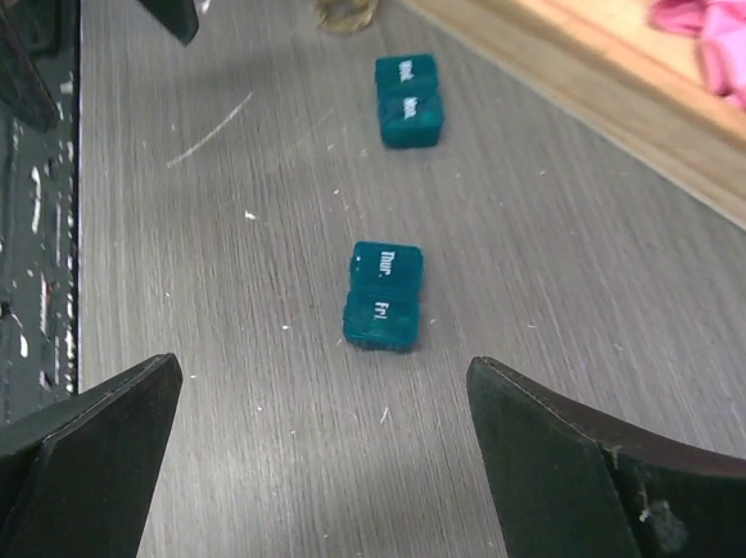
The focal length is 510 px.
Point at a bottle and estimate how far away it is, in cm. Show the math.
Position in the image: (344, 13)
Edge pixels: (317, 14), (374, 14)
Apparent size = 374 - 317 = 57 px
Physical size ~ 4.2 cm
Depth = focal length * physical size / apparent size = 510 * 4.2 / 57 = 37.6 cm
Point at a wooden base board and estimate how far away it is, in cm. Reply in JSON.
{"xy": [627, 77], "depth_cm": 28.1}
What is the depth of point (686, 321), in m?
0.282
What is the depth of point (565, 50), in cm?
29.7
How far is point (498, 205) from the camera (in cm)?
31.4
